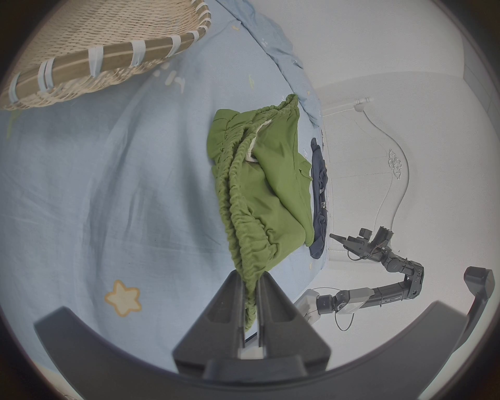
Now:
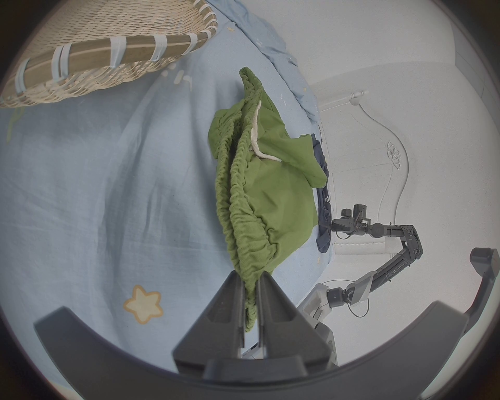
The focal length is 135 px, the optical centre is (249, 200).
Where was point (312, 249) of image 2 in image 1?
[304, 254]
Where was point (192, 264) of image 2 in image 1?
[172, 265]
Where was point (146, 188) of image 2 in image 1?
[129, 189]
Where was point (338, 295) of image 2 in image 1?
[327, 302]
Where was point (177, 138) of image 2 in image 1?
[164, 139]
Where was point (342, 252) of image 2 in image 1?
[336, 258]
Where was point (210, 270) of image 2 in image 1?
[190, 271]
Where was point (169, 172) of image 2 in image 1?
[153, 173]
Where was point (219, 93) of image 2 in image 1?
[213, 94]
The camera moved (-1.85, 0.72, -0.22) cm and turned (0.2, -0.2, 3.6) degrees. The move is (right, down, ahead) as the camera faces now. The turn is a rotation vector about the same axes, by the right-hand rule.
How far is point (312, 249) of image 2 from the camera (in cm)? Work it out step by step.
In image 1: (304, 254)
Lens distortion: too large to triangulate
Depth by eye: about 44.4 cm
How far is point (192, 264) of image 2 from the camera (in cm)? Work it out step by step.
In image 1: (172, 265)
Lens distortion: too large to triangulate
Depth by eye: about 12.3 cm
